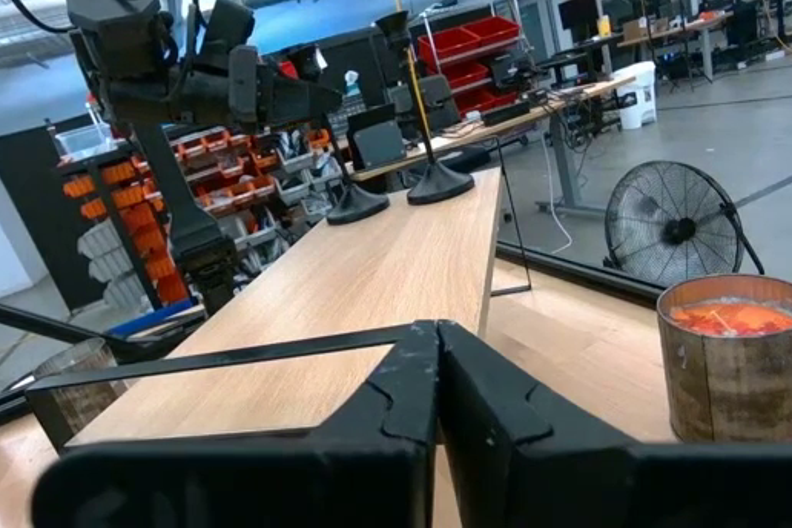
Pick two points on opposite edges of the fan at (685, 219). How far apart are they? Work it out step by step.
True size ≈ 45.8 cm
Edges: (605, 230), (736, 213)
Apparent size = √((736 − 605)² + (230 − 213)²) = 132 px
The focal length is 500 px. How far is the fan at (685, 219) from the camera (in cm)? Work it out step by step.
Depth = focal length × true size / apparent size = 500 × 45.8 / 132 = 173.5 cm
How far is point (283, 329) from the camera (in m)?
0.308
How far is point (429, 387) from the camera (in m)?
0.073
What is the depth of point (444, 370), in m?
0.086
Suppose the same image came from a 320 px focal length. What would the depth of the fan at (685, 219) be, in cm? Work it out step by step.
Depth = focal length × true size / apparent size = 320 × 45.8 / 132 = 111.0 cm
